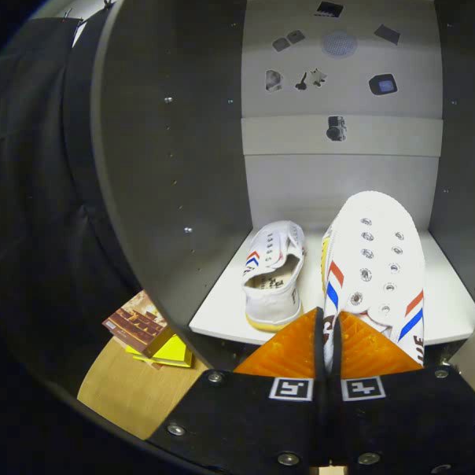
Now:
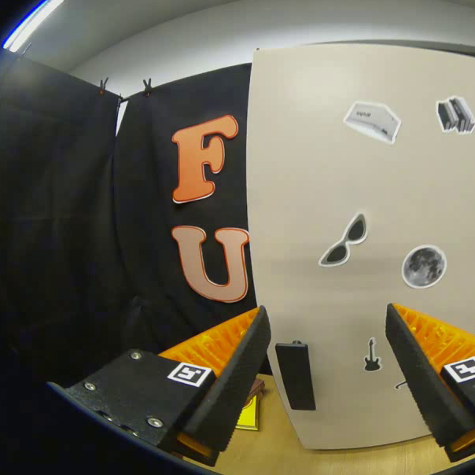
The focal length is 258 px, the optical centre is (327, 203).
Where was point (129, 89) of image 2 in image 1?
[93, 10]
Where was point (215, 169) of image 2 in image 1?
hidden
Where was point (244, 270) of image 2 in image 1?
hidden
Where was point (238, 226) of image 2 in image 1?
hidden
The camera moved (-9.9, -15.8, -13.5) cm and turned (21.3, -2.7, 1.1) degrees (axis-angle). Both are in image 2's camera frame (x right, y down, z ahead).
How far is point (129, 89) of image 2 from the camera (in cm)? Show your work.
In image 1: (93, 10)
Lens distortion: too large to triangulate
Depth: about 84.2 cm
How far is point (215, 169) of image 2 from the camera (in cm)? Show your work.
In image 1: hidden, so can't triangulate
Depth: about 74.8 cm
